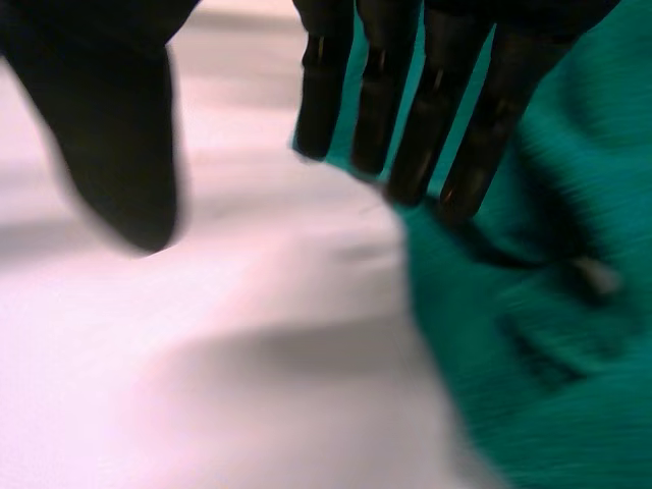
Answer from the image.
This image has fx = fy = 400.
<question>Which is closer to where the photo was taken from, pixel (65, 432) or pixel (77, 249)? Format: JSON</question>
<answer>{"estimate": "pixel (65, 432)"}</answer>
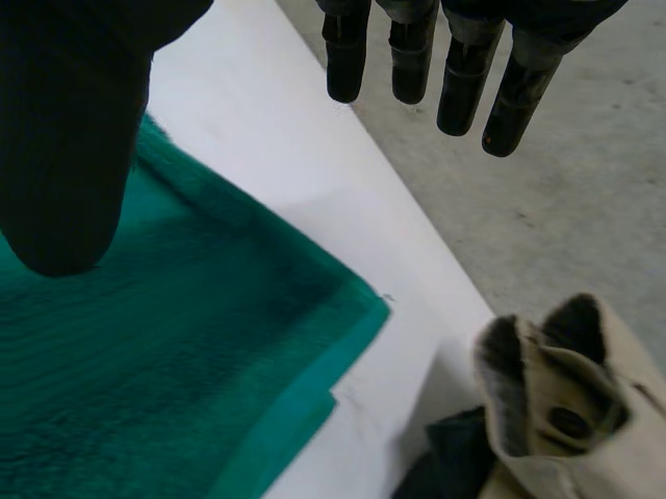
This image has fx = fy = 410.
<question>Which is closer to where the photo was taken from, the dark button at (567, 421) or pixel (36, 443)? Format: JSON</question>
<answer>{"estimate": "pixel (36, 443)"}</answer>
